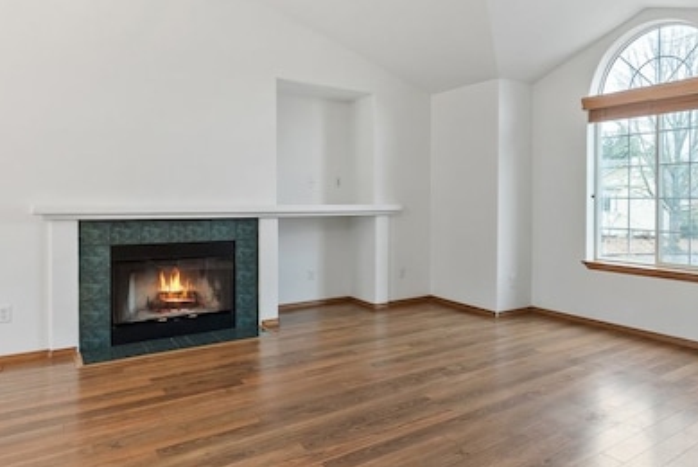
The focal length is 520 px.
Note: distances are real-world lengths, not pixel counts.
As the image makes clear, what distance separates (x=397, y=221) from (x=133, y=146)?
8.62 feet

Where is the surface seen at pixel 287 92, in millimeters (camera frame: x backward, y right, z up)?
(-5327, -588, 1440)

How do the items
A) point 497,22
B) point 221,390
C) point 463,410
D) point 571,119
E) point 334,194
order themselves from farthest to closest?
point 334,194 > point 571,119 > point 497,22 > point 221,390 > point 463,410

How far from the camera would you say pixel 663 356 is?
359 cm

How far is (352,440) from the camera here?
8.37 feet

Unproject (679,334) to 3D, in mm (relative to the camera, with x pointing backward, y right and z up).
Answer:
(-3839, 2648, -819)

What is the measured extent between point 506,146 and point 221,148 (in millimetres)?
2666

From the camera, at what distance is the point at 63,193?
4.16m

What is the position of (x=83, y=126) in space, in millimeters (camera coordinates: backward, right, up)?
(-4170, -1942, 812)

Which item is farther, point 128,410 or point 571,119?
point 571,119

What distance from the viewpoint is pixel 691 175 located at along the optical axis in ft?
12.4

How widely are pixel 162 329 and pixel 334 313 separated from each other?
1.61m

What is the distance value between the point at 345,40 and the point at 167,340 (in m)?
3.10

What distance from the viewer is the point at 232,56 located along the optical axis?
15.1ft

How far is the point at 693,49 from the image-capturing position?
3.70 metres

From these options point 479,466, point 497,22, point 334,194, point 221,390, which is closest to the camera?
point 479,466

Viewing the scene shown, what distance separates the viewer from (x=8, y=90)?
395 centimetres

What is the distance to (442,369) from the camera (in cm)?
352

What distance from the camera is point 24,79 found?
3.99 metres

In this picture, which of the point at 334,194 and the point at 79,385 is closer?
the point at 79,385

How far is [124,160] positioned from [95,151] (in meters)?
0.20

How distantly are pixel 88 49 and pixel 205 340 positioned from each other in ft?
7.83
